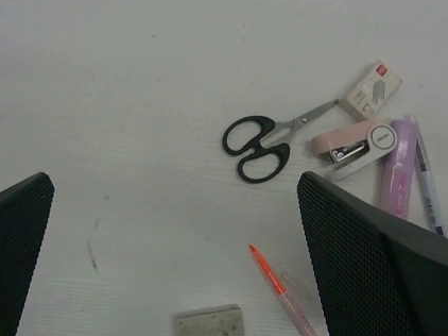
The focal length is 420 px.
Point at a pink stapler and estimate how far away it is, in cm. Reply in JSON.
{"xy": [359, 144], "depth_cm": 35.3}
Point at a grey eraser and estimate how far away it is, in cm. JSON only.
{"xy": [214, 323], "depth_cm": 32.7}
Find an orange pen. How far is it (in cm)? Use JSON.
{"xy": [295, 314], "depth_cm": 33.7}
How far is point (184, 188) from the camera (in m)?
0.36
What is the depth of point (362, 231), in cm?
10.0
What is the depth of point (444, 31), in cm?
40.3
